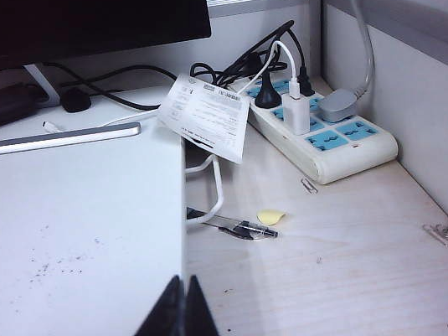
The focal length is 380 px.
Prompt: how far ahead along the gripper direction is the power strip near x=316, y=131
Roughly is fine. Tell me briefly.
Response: The power strip near x=316, y=131: 31 centimetres.

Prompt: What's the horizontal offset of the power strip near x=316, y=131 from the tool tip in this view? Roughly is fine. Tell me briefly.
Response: Close to 11 centimetres right.

